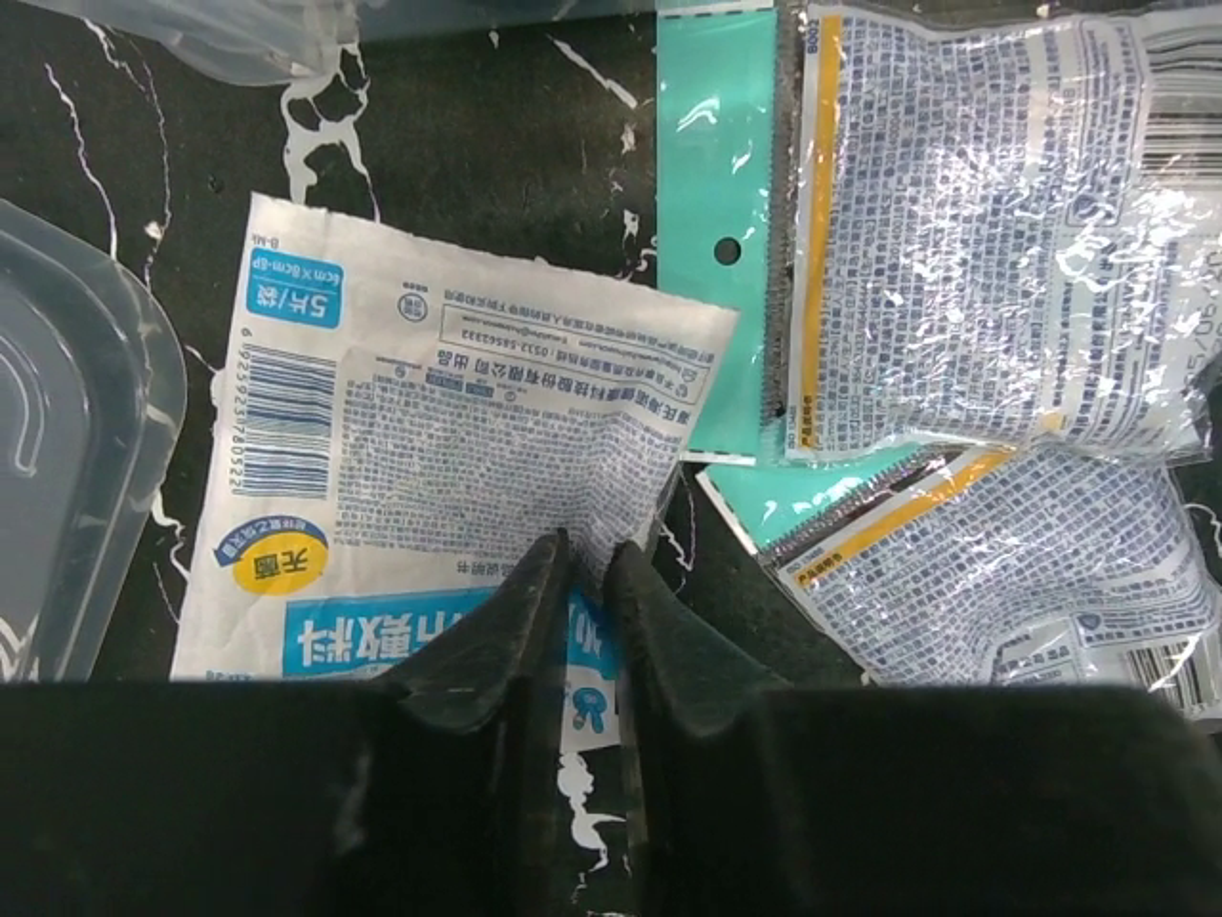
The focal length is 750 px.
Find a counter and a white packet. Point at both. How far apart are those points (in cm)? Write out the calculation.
Counter: pixel (480, 172), depth ≈ 13.5 cm
White packet: pixel (442, 440), depth ≈ 14.4 cm
Difference across the image ≈ 4.9 cm
Depth difference = 14.4 - 13.5 = 0.9 cm
Straight-line distance = sqrt(difference across the image^2 + depth difference^2) = sqrt(4.9^2 + 0.9^2) = 5.0 cm
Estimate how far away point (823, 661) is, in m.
0.160
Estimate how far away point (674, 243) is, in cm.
13.5
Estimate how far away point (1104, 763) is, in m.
0.031
